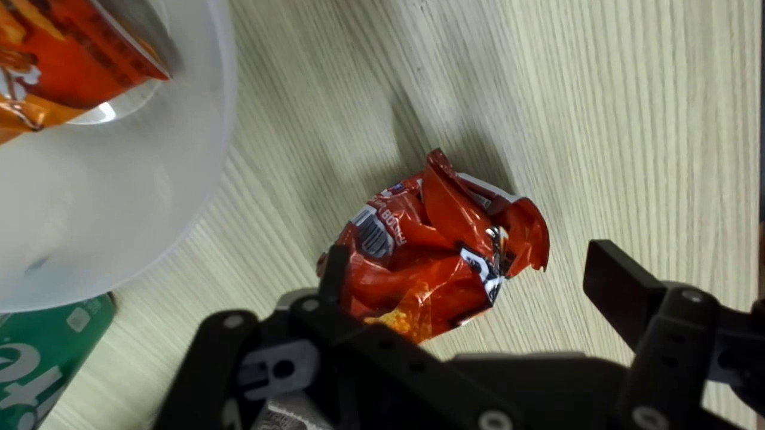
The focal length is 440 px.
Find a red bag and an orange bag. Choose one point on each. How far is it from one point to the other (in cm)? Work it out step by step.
Red bag: at (433, 251), depth ≈ 22.6 cm
Orange bag: at (79, 74), depth ≈ 18.2 cm
Difference in the image plane ≈ 17.1 cm
Depth difference = 22.6 - 18.2 = 4.4 cm
Total distance = √(difference in the image plane² + depth difference²) = √(17.1² + 4.4²) = 17.7 cm
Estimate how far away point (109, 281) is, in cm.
17.5
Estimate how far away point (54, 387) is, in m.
0.223
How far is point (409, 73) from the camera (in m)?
0.226
